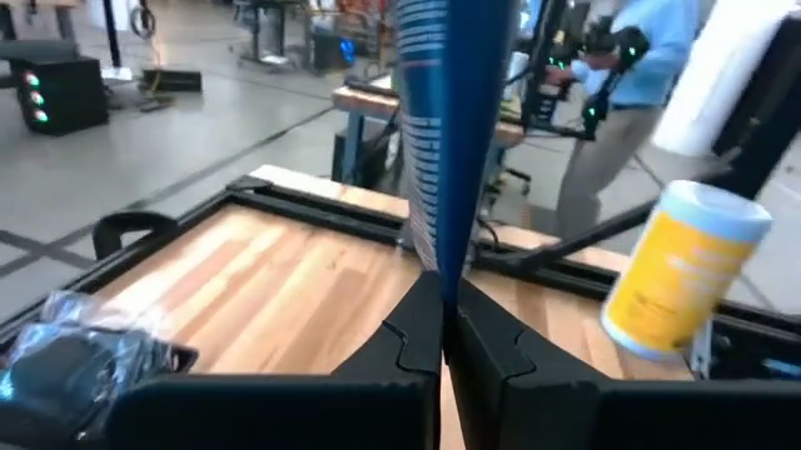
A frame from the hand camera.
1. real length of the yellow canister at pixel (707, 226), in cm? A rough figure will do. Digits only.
23
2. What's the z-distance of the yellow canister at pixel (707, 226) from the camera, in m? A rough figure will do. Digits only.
0.45
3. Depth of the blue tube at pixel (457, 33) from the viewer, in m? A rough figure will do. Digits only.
0.08
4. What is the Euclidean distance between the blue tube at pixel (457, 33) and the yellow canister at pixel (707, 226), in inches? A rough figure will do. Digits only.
20
